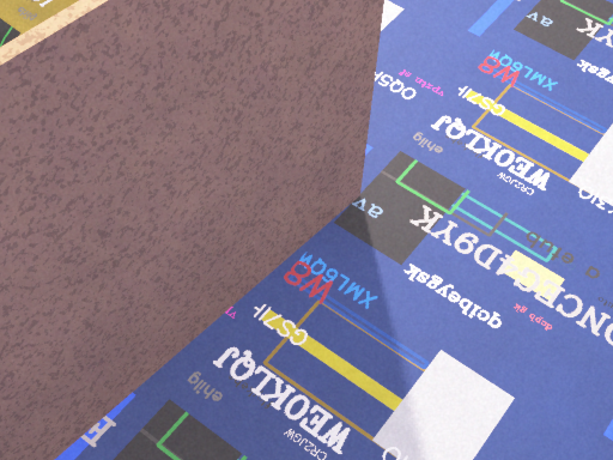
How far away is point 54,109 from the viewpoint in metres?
0.28

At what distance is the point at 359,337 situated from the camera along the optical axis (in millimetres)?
455

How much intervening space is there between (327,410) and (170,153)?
15.8 centimetres

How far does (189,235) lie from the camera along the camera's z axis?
386 mm

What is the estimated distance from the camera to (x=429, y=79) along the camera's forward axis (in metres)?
0.56

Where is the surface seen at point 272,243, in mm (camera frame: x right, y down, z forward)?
(-17, 7, 455)

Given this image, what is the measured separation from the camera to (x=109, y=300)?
0.37 m

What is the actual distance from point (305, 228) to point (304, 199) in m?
0.03

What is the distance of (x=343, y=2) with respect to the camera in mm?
368

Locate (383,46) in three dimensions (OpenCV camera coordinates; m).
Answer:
(0.049, -0.116, 0.575)

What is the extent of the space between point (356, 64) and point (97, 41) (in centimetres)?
16.0

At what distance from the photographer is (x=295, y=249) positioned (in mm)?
482

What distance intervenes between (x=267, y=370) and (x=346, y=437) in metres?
0.05

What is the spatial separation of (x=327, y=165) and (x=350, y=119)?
0.088ft

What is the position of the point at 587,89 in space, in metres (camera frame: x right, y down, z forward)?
(0.173, -0.087, 0.559)

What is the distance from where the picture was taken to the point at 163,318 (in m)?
0.41

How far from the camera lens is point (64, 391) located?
38.4 centimetres
